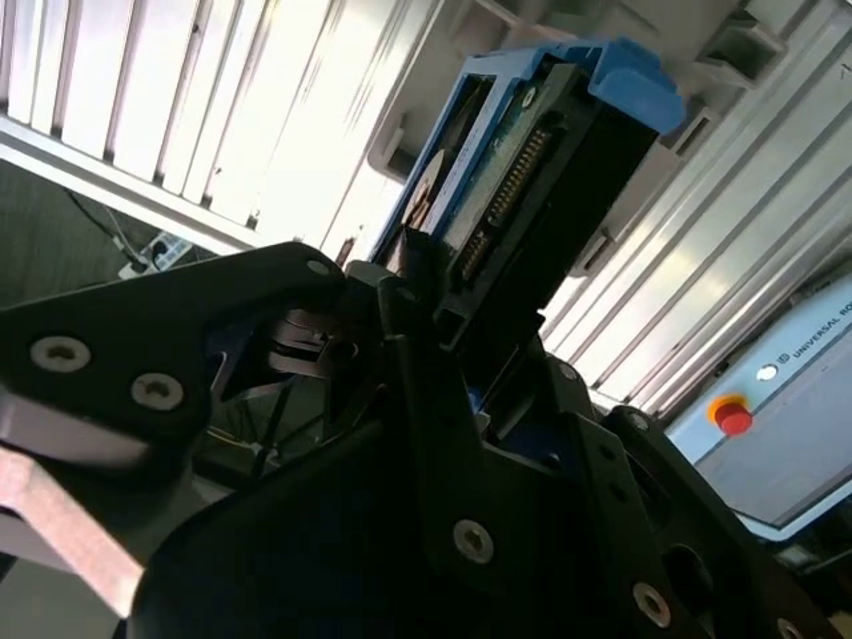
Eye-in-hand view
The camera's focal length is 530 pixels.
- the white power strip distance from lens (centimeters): 135
